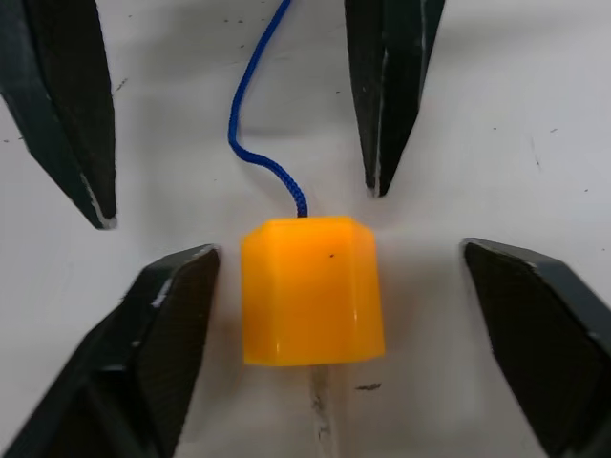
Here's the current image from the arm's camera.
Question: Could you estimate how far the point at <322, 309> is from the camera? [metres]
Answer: 0.076

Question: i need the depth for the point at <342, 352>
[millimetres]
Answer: 74

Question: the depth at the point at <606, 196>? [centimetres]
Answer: 10.2

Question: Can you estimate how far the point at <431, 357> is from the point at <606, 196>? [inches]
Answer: 2.6

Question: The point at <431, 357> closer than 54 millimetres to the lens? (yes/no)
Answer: no

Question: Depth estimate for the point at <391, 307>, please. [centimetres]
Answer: 9.4

